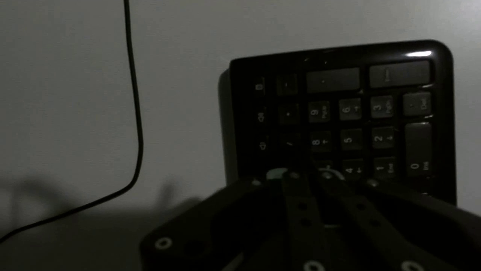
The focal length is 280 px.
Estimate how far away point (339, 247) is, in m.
0.087
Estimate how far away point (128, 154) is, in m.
0.229
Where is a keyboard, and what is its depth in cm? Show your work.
Location: (334, 81)
Edge pixels: (234, 127), (453, 121)
Apparent size = √((453 - 234)² + (127 - 121)²) = 219 px
Actual size ≈ 13.5 cm
Distance = focal length · actual size / apparent size = 280 · 13.5 / 219 = 17.3 cm
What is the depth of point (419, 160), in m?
0.171
